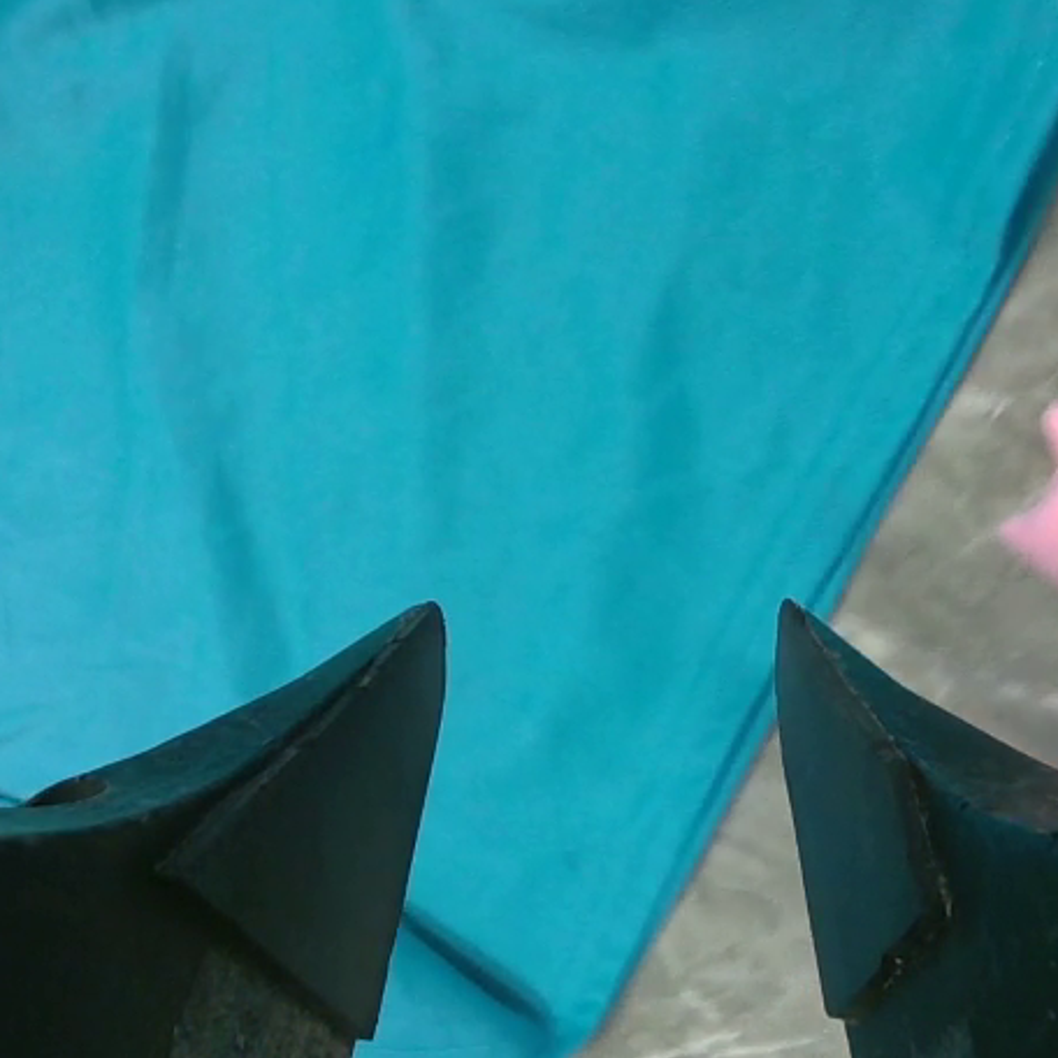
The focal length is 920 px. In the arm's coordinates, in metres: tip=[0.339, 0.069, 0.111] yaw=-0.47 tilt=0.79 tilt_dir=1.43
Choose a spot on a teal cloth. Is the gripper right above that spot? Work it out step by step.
Teal cloth: pixel (544, 298)
Spot straight below the gripper: (736, 537)
Offset right in the picture ≈ -0.054 m
Offset up in the picture ≈ 0.064 m
Picture right, in the arm's axes = (cos(yaw), sin(yaw)) = (cos(-0.47), sin(-0.47)) = (0.892, -0.453)
Picture up, in the arm's axes = (-sin(yaw), cos(yaw)) = (0.453, 0.892)
Move = offset right · picture right + offset up · picture up = -0.054 · (0.892, -0.453) + 0.064 · (0.453, 0.892) = (-0.019, 0.082) m
Goal = tip + move = (0.339, 0.069) + (-0.019, 0.082) = (0.320, 0.151) m
Distance to move = √((-0.019)² + 0.082²) = 0.084 m
Lined up (within 0.02 m)? 0.084 ≥ 0.02, so no
